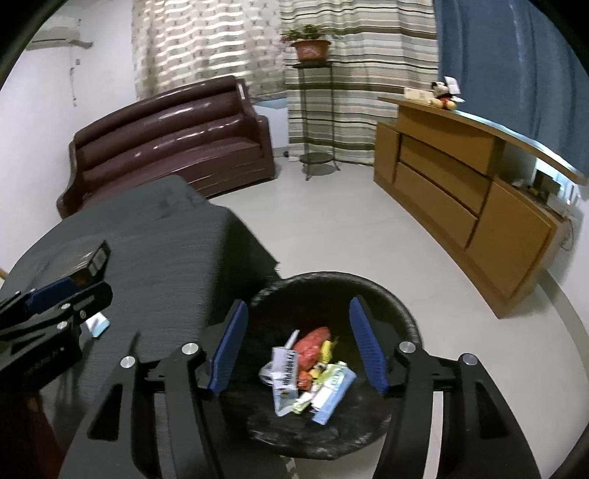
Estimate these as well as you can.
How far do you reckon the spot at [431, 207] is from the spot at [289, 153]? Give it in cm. The distance is about 153.0 centimetres.
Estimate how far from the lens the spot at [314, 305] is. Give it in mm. The camera is 331 millimetres from the spot at [314, 305].
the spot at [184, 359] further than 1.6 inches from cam Yep
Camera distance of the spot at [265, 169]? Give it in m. Looks like 1.682 metres.
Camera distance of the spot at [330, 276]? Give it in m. The spot at [330, 276] sits about 0.309 metres away.
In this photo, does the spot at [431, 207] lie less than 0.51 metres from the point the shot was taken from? Nope
